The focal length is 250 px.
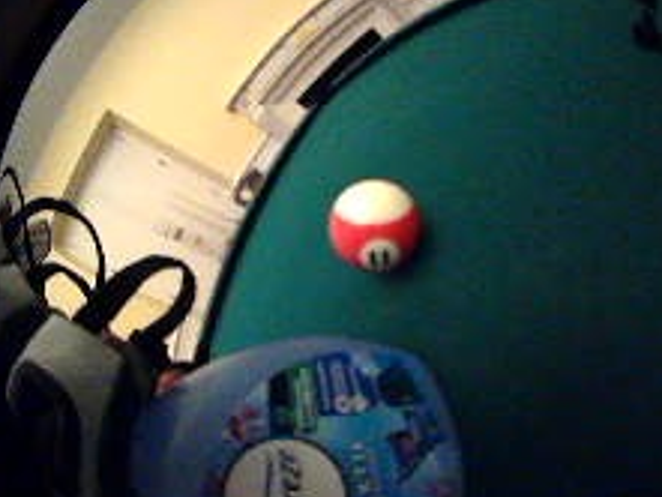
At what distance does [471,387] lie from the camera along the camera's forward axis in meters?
0.087

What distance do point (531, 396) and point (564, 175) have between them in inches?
4.52

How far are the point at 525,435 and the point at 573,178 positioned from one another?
129 mm

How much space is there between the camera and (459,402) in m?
0.088

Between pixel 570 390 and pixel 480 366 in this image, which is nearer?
pixel 570 390

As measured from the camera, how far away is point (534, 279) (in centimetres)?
8.4

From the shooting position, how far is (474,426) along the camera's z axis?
76 millimetres

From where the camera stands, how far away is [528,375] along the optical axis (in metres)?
0.069

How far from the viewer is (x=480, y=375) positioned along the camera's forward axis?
86mm

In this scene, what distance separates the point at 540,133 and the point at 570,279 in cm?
10.3

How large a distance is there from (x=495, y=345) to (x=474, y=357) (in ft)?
0.038

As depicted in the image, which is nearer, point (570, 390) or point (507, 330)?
point (570, 390)

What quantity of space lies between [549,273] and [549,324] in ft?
0.078

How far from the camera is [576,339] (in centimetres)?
5.8

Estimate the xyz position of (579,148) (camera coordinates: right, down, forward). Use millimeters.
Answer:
(137, -60, 80)

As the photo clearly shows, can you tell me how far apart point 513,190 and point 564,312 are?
0.077 meters

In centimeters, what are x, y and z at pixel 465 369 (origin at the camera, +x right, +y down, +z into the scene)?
(6.1, 5.8, 9.4)

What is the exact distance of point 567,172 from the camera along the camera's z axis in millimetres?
84

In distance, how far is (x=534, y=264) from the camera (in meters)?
0.087

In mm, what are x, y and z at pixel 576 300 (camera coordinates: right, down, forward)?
(100, 22, 64)
